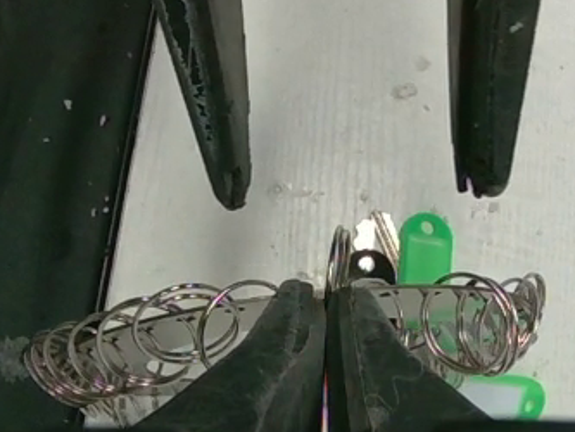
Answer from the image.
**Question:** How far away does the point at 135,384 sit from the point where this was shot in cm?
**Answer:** 17.7

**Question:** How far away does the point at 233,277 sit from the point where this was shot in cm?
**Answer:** 29.6

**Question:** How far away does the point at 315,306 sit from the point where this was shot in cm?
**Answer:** 13.5

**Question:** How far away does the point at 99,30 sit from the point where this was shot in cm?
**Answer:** 31.2

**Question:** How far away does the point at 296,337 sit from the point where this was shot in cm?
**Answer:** 11.3

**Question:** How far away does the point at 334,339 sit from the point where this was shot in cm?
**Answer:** 12.2

